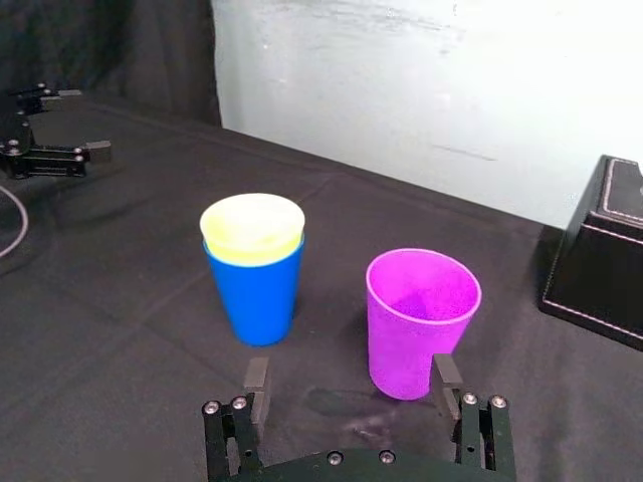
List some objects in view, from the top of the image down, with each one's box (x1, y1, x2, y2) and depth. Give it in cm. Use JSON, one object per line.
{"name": "black leather box", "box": [540, 156, 643, 350], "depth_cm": 28.7}
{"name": "yellow plastic cup", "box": [200, 193, 305, 266], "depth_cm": 27.3}
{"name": "blue plastic cup", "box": [204, 238, 304, 346], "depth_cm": 25.0}
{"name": "purple plastic cup", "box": [366, 248, 482, 400], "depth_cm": 26.5}

